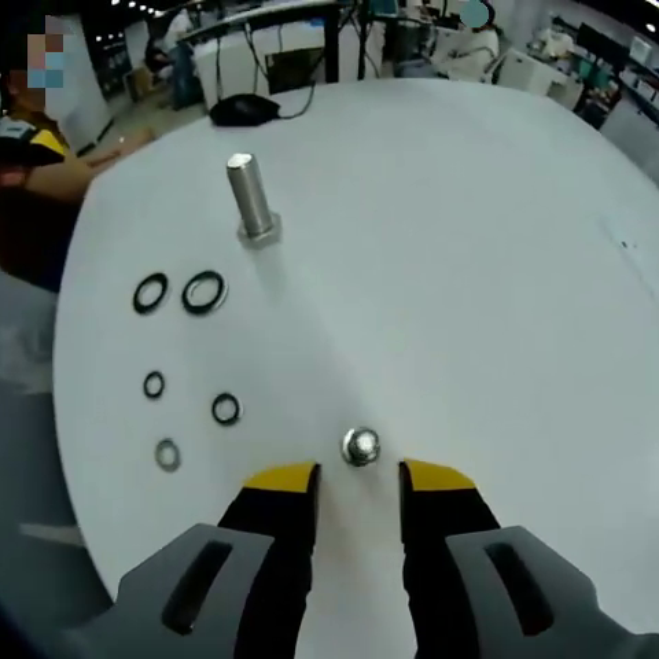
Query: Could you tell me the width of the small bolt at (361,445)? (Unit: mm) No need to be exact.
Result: 19 mm.
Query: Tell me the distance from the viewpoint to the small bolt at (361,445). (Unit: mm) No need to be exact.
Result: 140 mm.
